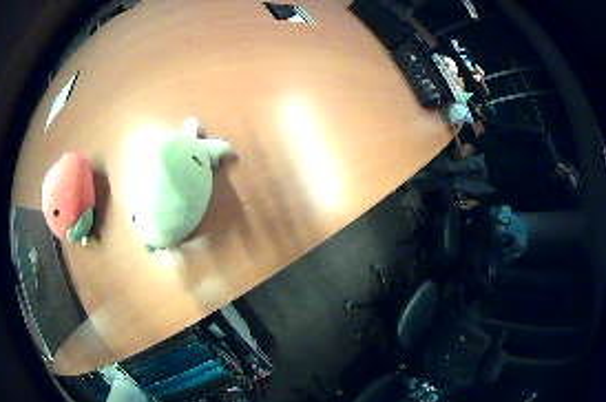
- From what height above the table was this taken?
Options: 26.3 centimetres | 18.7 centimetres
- 26.3 centimetres
